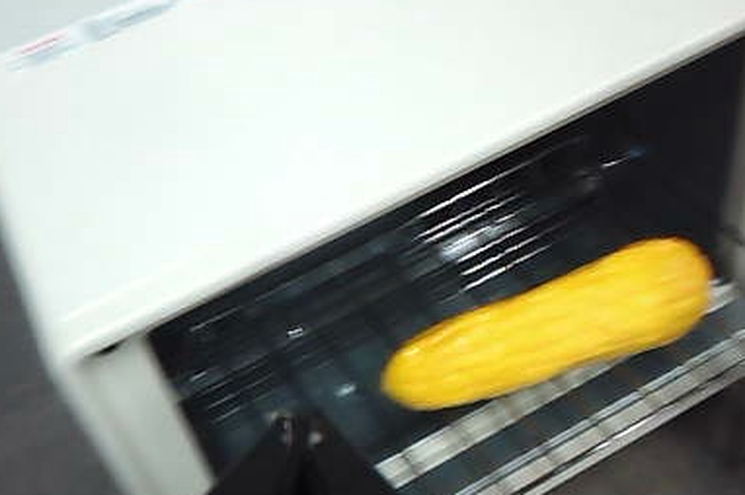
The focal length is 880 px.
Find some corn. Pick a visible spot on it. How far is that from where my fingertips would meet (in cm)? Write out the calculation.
Where the fingertips would meet: pixel (308, 472), depth ≈ 12.3 cm
Corn: pixel (550, 322), depth ≈ 34.1 cm
Ahead = object depth - fingertip depth = 34.1 - 12.3 = 21.8 cm
Right of the fingertips ≈ 9.5 cm
Down from the fingertips ≈ -0.6 cm
Straight-line distance = √(ahead² + right² + down²) = √(21.8² + 9.5² + (-0.6)²) = 23.8 cm
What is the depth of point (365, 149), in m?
0.295
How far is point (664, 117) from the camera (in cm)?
43.0
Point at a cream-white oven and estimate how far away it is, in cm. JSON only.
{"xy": [443, 24], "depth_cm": 34.2}
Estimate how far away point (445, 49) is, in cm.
32.7
